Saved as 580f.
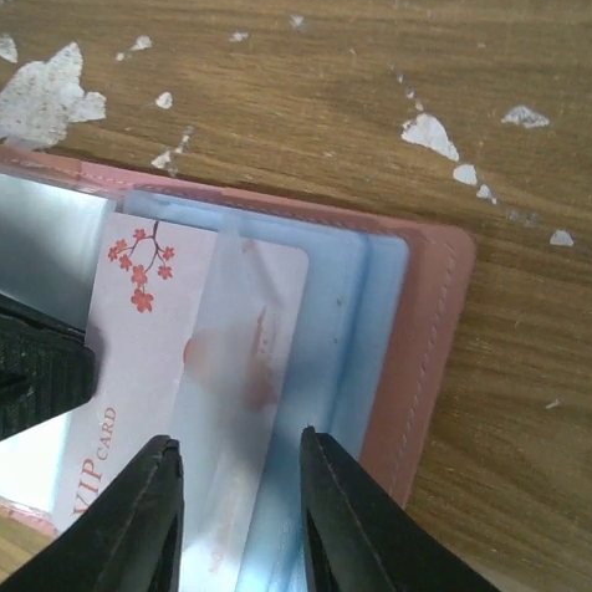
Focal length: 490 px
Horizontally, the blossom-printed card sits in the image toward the left.
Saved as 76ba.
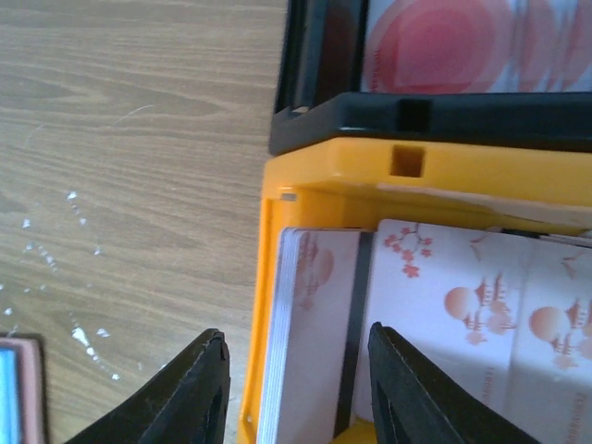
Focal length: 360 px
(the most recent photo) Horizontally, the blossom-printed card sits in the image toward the right.
